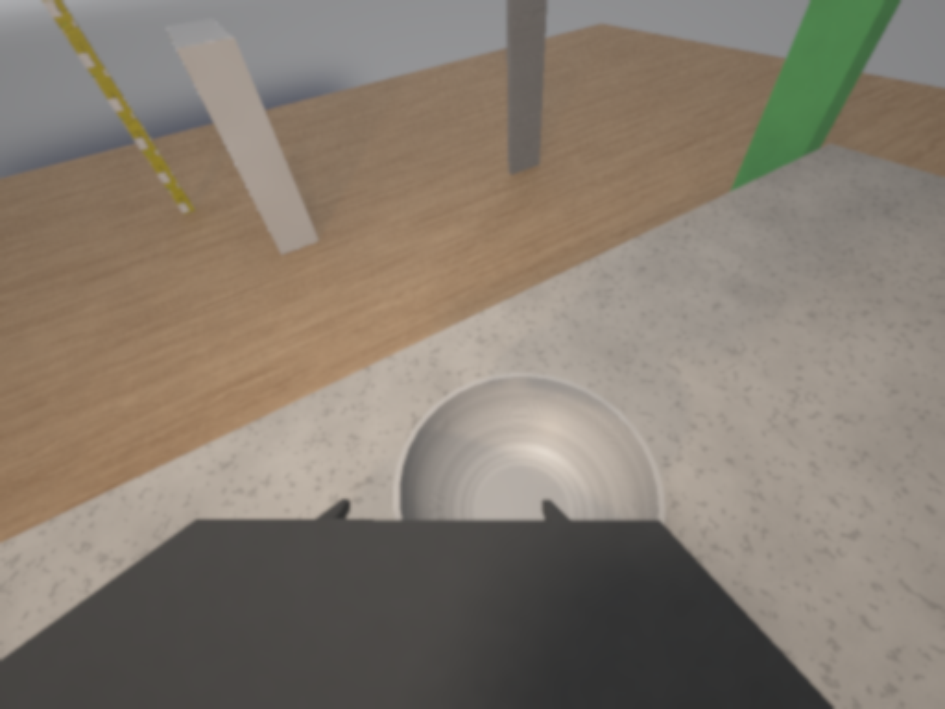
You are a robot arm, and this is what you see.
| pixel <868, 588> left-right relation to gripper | right |
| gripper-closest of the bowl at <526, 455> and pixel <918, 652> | bowl |
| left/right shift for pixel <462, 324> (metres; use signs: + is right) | 0.001 |
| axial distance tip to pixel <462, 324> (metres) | 0.200 |
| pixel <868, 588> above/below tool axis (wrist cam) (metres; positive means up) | -0.063 |
